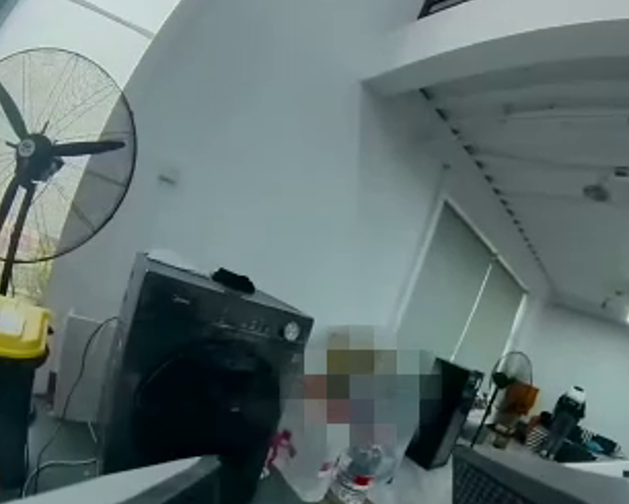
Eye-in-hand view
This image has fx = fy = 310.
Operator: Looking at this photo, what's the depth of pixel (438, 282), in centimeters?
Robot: 315.7 centimeters
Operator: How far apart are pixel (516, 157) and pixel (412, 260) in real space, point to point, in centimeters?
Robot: 132.0 centimeters
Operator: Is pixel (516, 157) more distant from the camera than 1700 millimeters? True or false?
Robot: True
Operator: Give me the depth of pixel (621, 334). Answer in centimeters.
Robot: 400.4 centimeters
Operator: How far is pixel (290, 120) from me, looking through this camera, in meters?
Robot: 1.838 meters
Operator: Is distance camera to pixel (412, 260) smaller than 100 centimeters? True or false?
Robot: False
